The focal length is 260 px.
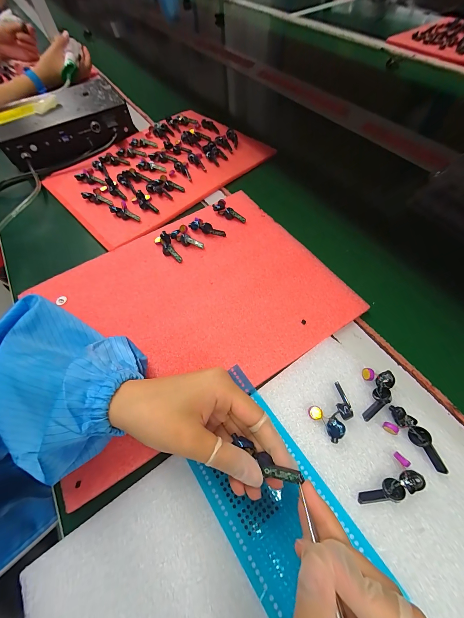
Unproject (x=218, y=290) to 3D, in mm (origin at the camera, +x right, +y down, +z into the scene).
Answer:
(-16, -23, 316)

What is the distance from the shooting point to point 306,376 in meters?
0.256

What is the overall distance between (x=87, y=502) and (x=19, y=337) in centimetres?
16.1

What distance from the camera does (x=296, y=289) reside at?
30.9cm

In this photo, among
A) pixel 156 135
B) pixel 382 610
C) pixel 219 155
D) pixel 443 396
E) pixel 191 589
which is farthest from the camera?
pixel 156 135

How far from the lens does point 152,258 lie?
347 mm

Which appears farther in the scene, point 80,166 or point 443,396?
point 80,166

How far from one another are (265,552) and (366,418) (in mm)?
134

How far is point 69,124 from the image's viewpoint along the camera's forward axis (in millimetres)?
481

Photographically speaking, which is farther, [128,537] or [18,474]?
[18,474]

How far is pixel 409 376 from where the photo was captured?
0.260 meters

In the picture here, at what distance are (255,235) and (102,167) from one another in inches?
12.72

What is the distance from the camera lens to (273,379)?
0.256m

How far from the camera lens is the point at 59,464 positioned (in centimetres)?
18.3

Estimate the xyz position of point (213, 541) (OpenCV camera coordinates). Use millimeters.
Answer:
(-14, 177, 196)

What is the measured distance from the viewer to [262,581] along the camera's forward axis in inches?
7.16

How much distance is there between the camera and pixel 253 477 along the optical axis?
0.547ft

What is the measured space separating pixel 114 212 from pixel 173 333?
0.244 meters

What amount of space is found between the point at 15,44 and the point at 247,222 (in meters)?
1.043

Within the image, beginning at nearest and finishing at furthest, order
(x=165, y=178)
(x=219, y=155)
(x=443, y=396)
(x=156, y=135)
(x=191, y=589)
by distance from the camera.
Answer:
1. (x=191, y=589)
2. (x=443, y=396)
3. (x=165, y=178)
4. (x=219, y=155)
5. (x=156, y=135)

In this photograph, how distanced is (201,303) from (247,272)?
0.072m

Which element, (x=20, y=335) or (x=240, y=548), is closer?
(x=240, y=548)

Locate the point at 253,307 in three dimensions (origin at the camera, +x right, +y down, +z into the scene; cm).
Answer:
(2.6, -0.1, 30.1)
